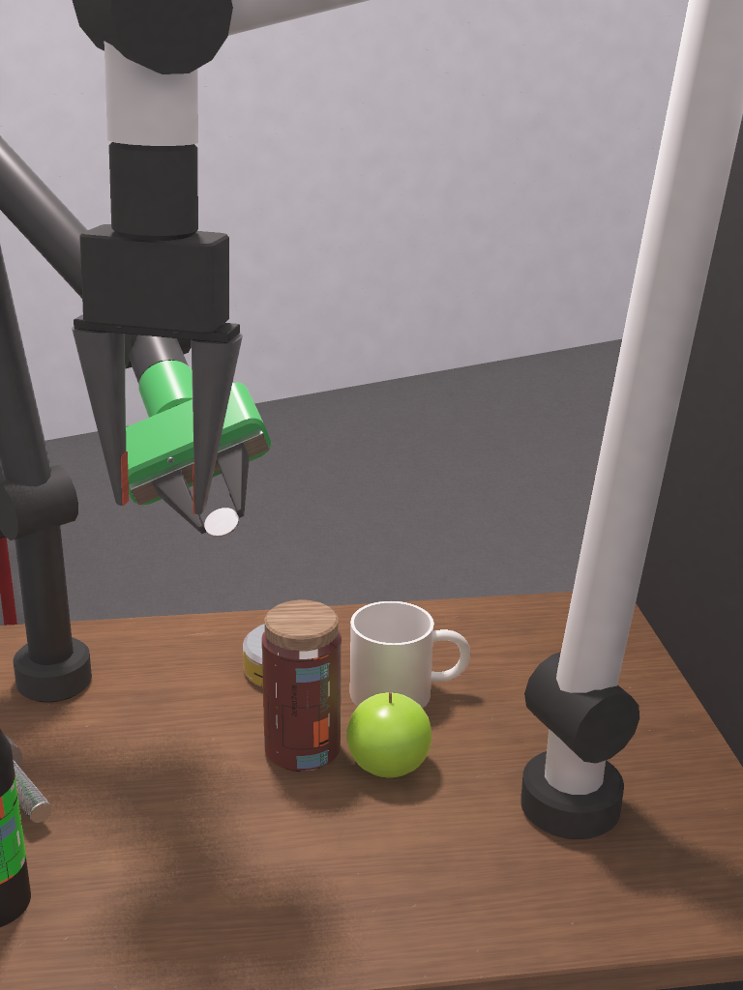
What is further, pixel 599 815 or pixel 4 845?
pixel 599 815

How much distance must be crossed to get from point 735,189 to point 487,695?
52.0 cm

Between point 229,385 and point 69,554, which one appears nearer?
point 229,385

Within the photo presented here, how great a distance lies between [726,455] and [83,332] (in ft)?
2.09

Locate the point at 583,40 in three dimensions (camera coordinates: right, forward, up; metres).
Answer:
(0.692, 4.058, 1.483)

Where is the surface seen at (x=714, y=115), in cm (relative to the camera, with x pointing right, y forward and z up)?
(22.4, 81.2, 24.8)

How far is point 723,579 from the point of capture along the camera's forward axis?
1140 millimetres

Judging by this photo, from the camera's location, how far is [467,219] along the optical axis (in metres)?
4.12

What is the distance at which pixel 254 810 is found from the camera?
105.3 cm

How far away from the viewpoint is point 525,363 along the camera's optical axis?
438.3 cm

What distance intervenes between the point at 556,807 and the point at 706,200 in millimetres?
493

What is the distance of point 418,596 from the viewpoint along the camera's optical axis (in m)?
2.92

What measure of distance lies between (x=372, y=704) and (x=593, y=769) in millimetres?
195

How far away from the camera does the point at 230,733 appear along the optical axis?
45.25 inches

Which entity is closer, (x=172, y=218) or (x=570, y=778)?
(x=172, y=218)

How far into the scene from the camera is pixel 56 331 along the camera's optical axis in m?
3.59

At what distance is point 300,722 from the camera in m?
1.07
